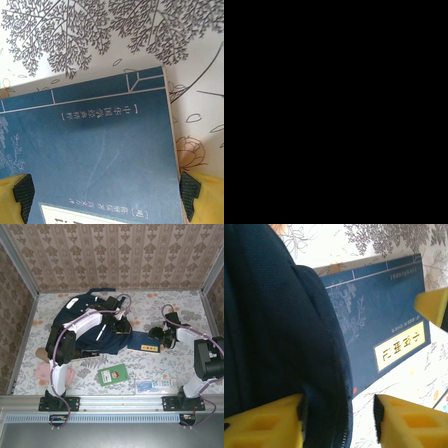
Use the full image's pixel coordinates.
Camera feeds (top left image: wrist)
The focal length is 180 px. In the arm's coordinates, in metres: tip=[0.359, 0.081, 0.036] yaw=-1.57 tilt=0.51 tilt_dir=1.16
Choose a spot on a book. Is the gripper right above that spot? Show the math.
Book: pixel (93, 149)
Where the gripper would land: (117, 167)
Error right in the image ≈ -0.015 m
Error up in the image ≈ 0.009 m
Image right, in the arm's axes = (cos(yaw), sin(yaw)) = (cos(-1.57), sin(-1.57)) = (0.001, -1.000)
Image up, in the arm's axes = (-sin(yaw), cos(yaw)) = (1.000, 0.001)
Move = error right · image right + error up · image up = -0.015 · (0.001, -1.000) + 0.009 · (1.000, 0.001) = (0.009, 0.015) m
Goal = tip + move = (0.359, 0.081) + (0.009, 0.015) = (0.368, 0.096) m
Distance to move = √(0.009² + 0.015²) = 0.017 m
Lined up (within 0.02 m)? 0.017 < 0.02, so yes
